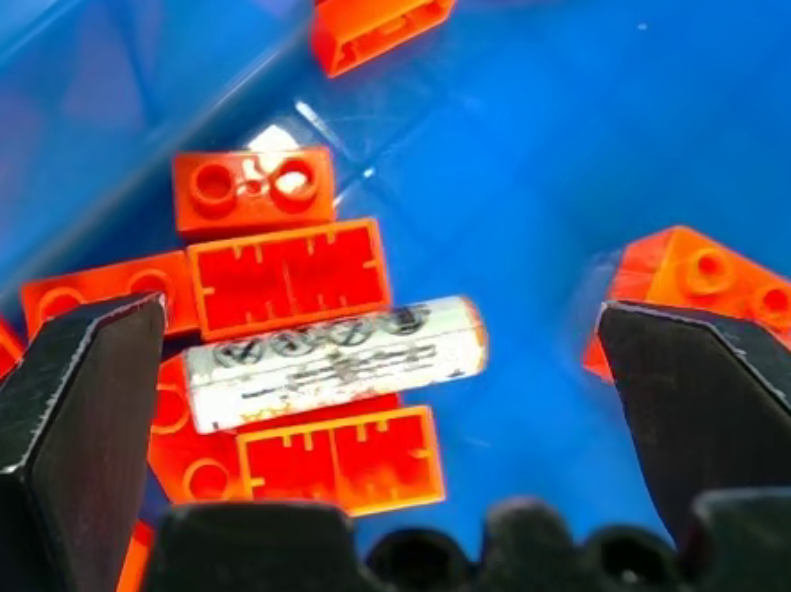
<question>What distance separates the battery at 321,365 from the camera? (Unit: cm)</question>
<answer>About 12.0 centimetres.</answer>
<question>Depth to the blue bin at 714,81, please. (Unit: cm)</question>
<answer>It's about 16.1 centimetres away.</answer>
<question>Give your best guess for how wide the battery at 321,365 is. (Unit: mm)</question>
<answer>The battery at 321,365: about 14 millimetres.</answer>
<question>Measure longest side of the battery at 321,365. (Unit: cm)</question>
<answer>around 5.0 centimetres</answer>
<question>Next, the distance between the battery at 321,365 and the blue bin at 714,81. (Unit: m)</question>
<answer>Approximately 0.116 metres.</answer>
